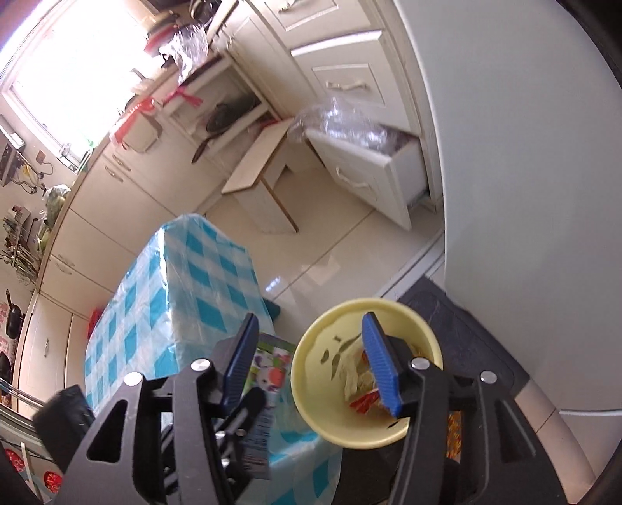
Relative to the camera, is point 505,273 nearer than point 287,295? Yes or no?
Yes.
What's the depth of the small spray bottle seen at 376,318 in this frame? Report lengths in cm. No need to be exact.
Can't see any small spray bottle.
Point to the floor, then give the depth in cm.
311,268, 74 centimeters
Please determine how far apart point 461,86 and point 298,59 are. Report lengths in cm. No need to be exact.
52 centimeters.
